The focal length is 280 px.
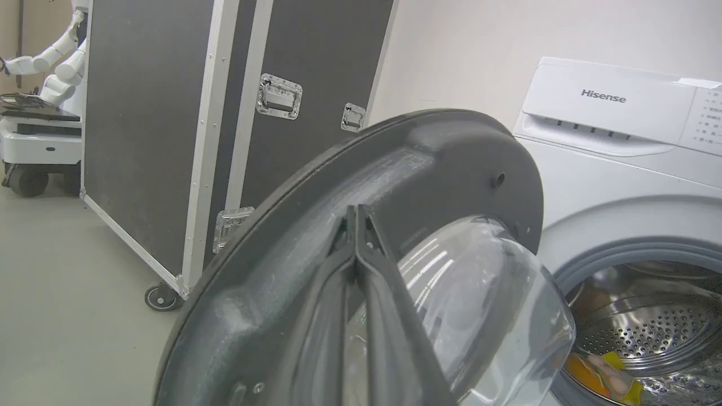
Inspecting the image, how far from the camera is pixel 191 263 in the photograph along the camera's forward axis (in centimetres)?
73.1

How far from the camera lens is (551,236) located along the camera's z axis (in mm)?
437

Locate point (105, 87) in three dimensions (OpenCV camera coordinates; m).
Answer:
(-0.892, -0.388, 0.923)

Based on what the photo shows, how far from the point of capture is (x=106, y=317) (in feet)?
2.630

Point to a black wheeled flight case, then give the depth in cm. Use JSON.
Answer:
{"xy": [146, 123], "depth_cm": 78.4}

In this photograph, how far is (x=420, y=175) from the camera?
16.9cm

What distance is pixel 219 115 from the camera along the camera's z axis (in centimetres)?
65.4

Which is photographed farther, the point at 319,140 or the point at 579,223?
the point at 319,140

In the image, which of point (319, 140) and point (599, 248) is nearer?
point (599, 248)

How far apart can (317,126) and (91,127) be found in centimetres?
90.8

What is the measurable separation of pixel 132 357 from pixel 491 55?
1.416 metres

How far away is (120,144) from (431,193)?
3.648ft

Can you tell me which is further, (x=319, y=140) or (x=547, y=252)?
(x=319, y=140)

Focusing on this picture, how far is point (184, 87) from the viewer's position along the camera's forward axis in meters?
0.665

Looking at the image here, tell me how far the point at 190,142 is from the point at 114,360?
0.601m

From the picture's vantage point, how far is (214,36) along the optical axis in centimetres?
59.4

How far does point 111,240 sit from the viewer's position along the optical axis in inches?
46.81

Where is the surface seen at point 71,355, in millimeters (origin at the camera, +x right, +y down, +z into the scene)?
(-738, 405, 657)
